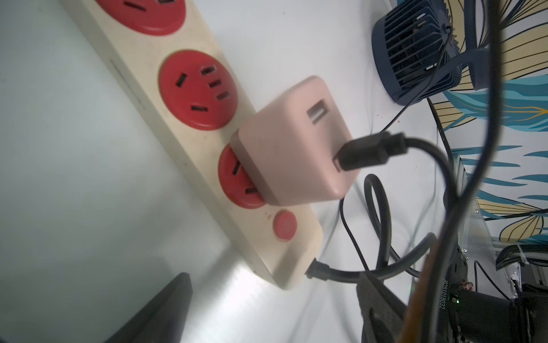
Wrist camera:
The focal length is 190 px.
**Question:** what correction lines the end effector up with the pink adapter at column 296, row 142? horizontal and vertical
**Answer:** Right 0.8 centimeters, then up 6.7 centimeters.

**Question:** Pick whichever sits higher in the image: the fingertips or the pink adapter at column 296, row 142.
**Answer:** The pink adapter at column 296, row 142.

